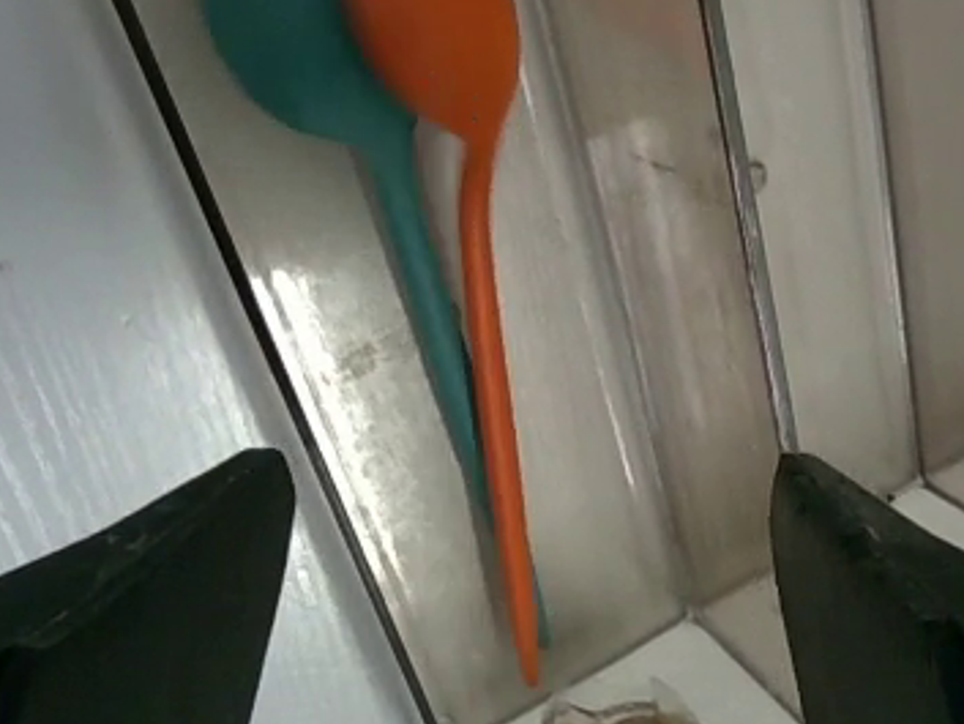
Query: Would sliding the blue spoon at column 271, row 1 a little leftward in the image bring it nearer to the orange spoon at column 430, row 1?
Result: no
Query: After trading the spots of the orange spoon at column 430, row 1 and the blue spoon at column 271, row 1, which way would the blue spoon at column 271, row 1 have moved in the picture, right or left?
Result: right
